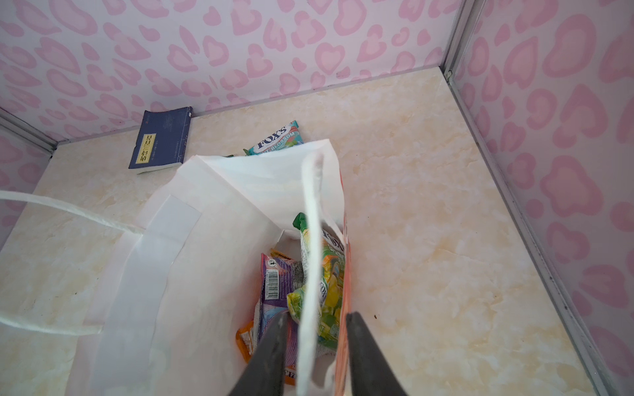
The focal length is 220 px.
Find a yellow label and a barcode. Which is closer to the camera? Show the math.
Yellow label: pixel (148, 138), depth ≈ 58.7 cm
Barcode: pixel (271, 283), depth ≈ 28.9 cm
Comparison: 28.9 < 58.7
Closer: barcode
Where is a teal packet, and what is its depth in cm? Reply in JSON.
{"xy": [287, 138], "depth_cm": 48.4}
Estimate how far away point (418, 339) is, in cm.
32.4
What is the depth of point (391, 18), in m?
0.483
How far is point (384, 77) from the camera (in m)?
0.585
